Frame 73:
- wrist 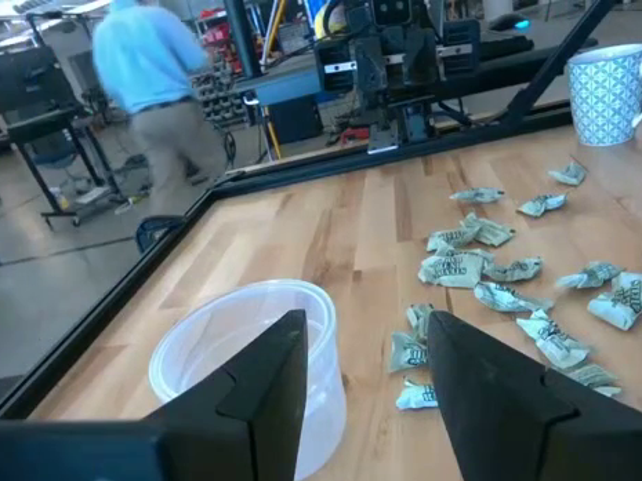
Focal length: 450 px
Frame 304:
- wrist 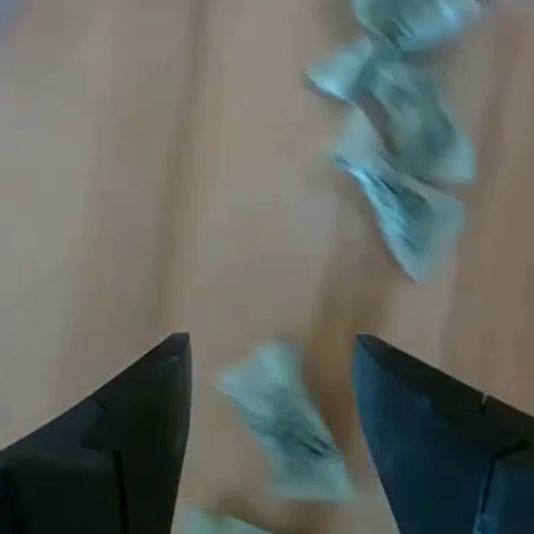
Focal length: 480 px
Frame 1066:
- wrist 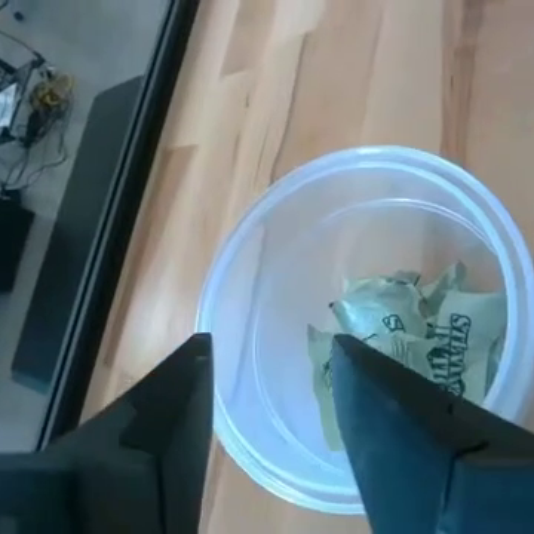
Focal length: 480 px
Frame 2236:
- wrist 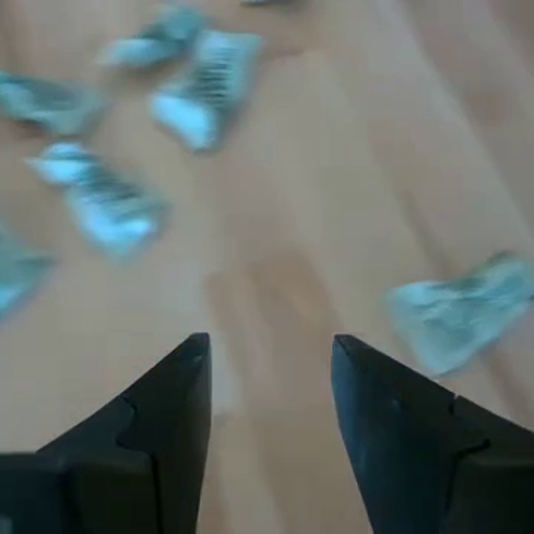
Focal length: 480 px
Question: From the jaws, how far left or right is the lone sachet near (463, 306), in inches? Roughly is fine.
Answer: right by 3 inches

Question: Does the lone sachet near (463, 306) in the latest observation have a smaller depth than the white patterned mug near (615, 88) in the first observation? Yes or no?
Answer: yes

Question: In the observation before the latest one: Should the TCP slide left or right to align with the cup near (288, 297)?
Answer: right

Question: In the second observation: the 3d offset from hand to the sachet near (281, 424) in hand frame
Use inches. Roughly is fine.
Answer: right by 0 inches, down by 2 inches, forward by 1 inch

